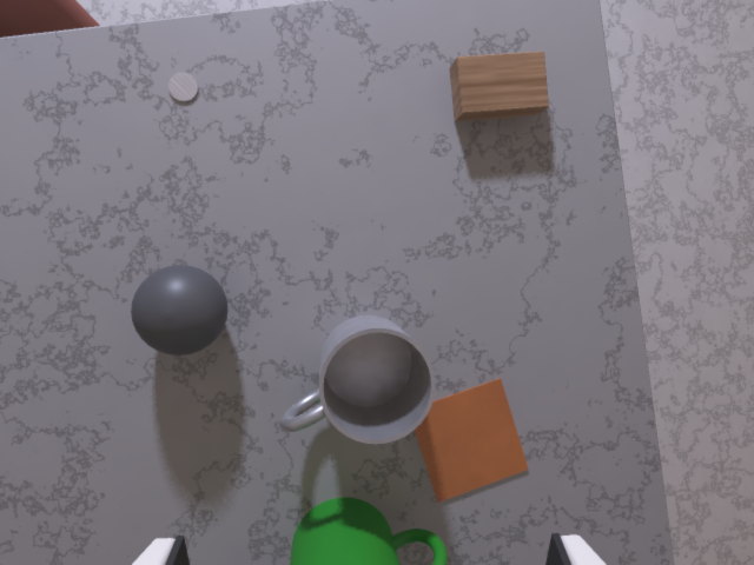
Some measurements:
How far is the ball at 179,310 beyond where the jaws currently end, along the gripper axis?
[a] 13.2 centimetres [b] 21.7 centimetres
[b]
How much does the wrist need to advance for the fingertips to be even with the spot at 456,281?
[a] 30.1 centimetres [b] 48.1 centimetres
[a]
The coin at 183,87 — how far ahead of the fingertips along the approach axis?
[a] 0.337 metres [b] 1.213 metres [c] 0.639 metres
[a]
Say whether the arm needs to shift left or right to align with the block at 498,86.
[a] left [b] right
[b]
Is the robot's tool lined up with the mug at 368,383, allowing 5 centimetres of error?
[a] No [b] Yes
[a]
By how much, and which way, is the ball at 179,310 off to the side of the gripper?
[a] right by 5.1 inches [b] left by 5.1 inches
[b]
